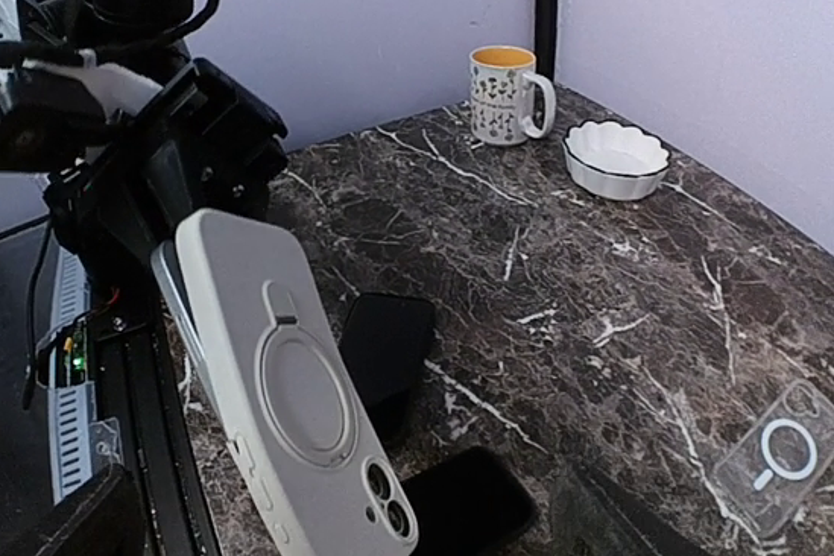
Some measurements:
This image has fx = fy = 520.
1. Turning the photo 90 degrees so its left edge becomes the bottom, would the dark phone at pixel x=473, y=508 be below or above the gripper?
Above.
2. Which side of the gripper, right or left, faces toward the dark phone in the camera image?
Right.
